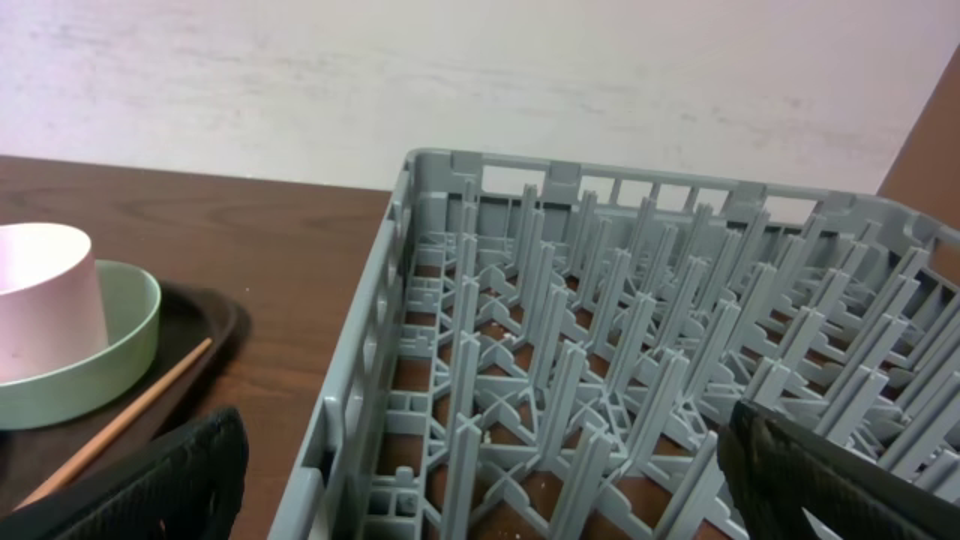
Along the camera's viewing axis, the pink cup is 25 cm out.
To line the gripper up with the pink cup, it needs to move 22 cm left.
